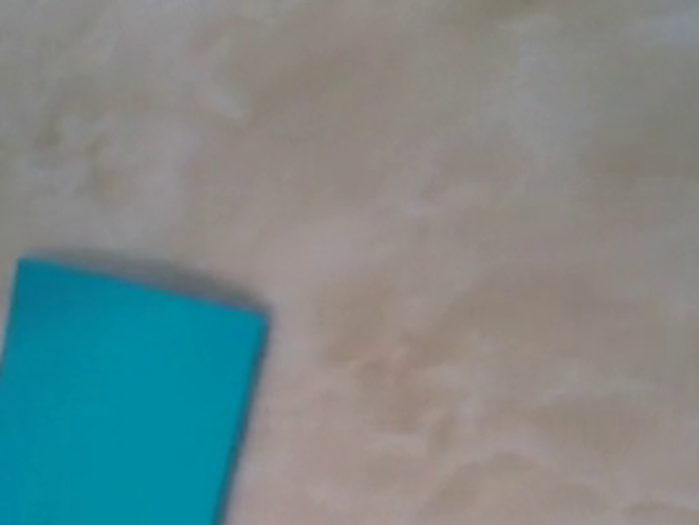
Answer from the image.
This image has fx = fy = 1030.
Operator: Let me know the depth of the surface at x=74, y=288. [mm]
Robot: Maybe 290 mm.
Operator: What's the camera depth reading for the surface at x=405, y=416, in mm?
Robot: Maybe 228 mm.
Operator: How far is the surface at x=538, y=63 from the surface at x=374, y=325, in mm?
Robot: The distance is about 66 mm.
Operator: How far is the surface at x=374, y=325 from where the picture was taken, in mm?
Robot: The camera is 237 mm from the surface at x=374, y=325.
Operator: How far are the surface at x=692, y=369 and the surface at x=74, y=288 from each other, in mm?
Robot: Straight line: 171 mm.
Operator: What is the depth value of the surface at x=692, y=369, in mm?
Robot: Close to 198 mm.
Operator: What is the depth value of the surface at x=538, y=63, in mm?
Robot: The camera is 228 mm from the surface at x=538, y=63.
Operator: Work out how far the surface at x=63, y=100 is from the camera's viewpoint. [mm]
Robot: 305 mm, roughly.
